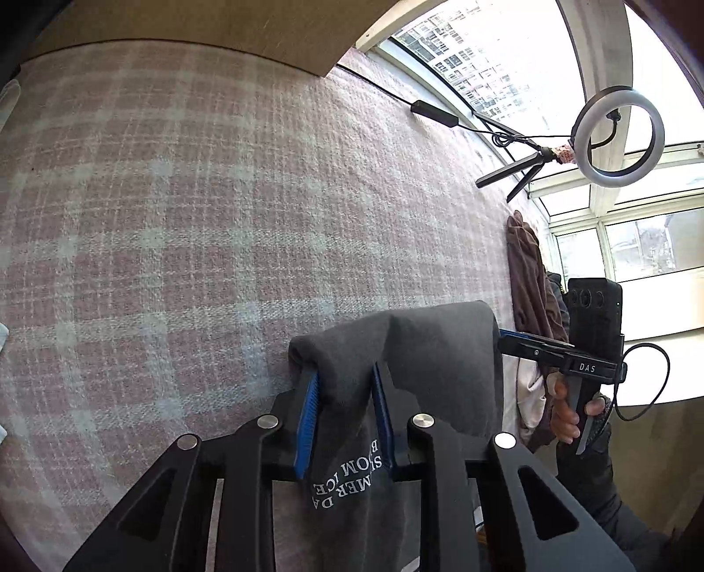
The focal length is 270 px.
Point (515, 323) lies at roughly 0.437 metres from the camera.
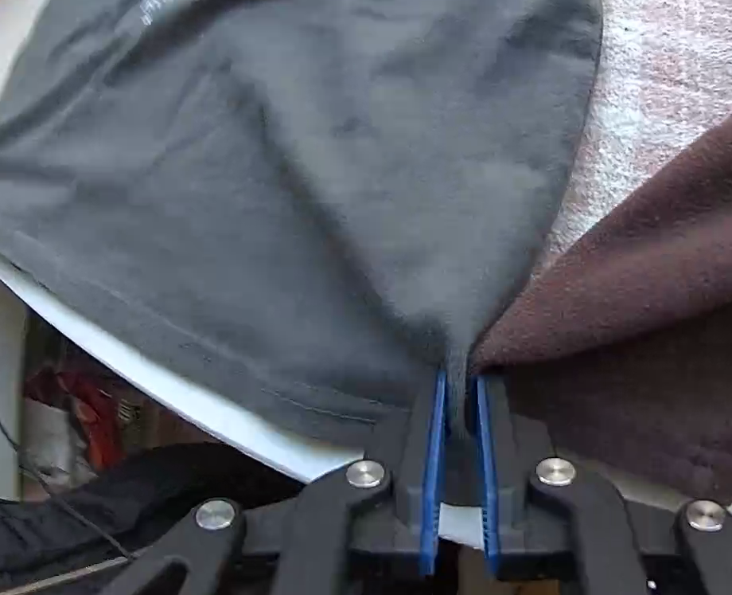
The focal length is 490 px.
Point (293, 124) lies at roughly 0.167 metres from the camera.
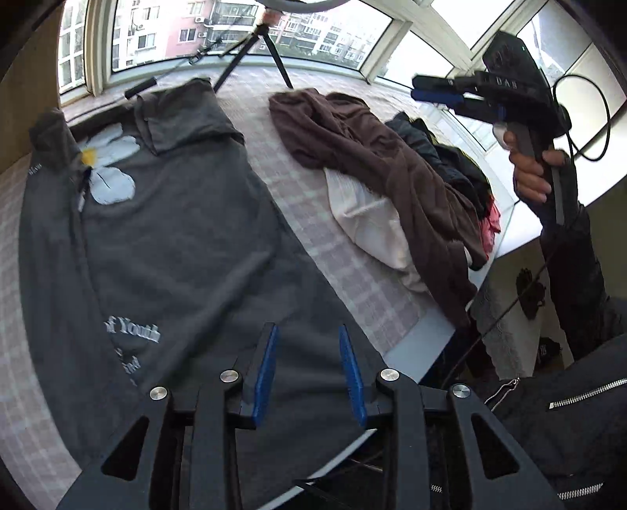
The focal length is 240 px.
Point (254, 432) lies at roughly 0.189 metres from the camera.
